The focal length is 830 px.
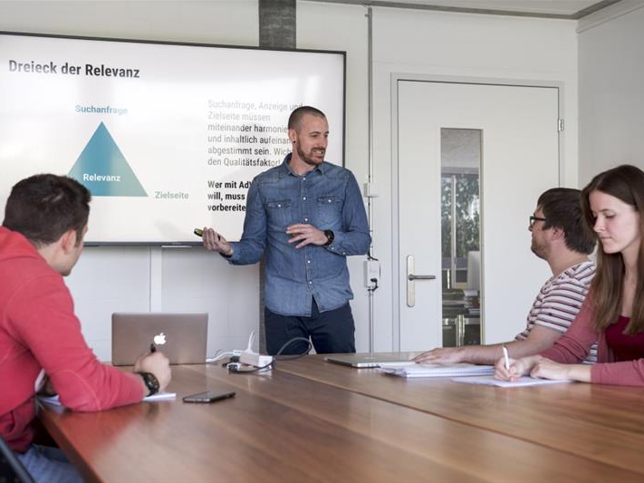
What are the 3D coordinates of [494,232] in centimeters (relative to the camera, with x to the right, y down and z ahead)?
(106, -6, 507)

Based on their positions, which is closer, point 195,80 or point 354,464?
point 354,464

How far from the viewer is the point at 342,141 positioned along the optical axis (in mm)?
4550

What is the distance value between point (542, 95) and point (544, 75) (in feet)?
0.43

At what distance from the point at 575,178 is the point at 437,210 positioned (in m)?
0.96

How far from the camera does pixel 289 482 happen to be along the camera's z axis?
1.16m

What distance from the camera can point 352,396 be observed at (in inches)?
78.3

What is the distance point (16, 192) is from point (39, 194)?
0.05 metres

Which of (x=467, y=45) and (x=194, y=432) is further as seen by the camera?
(x=467, y=45)

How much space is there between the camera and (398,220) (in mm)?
4888

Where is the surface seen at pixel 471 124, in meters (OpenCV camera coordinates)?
(0.91, -0.71, 5.04)

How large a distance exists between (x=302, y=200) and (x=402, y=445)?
2562 millimetres

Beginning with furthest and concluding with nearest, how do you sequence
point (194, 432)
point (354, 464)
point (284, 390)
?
point (284, 390) > point (194, 432) > point (354, 464)

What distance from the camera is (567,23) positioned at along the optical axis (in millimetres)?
5232

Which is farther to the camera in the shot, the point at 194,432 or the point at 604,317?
the point at 604,317

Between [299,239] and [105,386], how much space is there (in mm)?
1958

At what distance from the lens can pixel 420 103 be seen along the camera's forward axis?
4961 millimetres

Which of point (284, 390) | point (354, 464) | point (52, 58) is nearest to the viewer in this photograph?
point (354, 464)

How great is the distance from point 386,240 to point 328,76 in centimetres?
101

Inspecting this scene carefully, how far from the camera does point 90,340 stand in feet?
14.5

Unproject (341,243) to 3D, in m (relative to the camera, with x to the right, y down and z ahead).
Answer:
(0.09, 0.01, 3.74)

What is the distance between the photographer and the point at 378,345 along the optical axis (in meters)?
4.85

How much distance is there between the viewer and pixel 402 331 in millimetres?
4895
